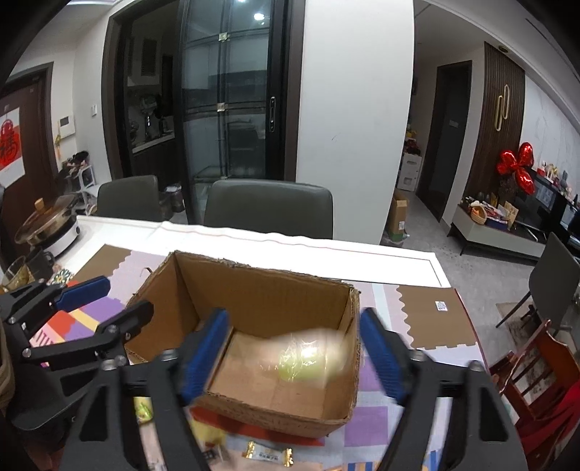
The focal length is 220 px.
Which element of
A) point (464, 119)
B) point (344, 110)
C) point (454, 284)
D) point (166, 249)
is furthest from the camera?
point (464, 119)

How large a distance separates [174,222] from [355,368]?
7.173 feet

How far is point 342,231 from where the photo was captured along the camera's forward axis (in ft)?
4.732

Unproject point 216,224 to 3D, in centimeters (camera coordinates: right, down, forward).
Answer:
(-23.0, -7.6, 63.8)

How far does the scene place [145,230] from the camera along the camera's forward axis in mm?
591

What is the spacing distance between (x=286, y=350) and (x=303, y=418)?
19.5 cm

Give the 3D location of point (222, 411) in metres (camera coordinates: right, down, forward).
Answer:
(-0.076, 0.175, 0.186)

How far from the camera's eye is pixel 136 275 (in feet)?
1.417

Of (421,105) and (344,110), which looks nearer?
(344,110)

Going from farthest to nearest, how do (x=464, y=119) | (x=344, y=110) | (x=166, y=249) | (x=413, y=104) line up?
(x=413, y=104), (x=464, y=119), (x=344, y=110), (x=166, y=249)

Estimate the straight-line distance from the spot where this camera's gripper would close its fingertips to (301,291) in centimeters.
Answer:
12.5

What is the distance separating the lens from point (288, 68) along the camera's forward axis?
897 mm

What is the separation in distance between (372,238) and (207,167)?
1.251 meters

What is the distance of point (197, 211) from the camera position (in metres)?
1.639

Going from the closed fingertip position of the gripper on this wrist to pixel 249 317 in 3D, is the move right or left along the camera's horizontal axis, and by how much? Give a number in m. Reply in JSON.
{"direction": "left", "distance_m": 0.064}

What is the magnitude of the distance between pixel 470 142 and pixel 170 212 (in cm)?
328.2

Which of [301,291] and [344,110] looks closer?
[301,291]

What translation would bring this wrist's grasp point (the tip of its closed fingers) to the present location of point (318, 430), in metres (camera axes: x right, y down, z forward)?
(0.020, 0.121, 0.017)

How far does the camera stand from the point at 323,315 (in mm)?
269

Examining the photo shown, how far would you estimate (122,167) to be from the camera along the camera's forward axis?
143.3cm

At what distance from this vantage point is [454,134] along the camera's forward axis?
2030 millimetres

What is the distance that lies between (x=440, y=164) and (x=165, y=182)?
11.540ft

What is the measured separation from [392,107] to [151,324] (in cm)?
133.0

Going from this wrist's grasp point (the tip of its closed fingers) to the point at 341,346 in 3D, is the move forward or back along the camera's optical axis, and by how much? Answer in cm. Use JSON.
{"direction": "forward", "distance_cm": 11.3}

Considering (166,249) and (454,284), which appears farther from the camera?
(454,284)

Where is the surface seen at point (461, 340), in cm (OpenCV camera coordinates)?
(32.9, 17.8, 32.0)

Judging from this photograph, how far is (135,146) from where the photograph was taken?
5.560ft
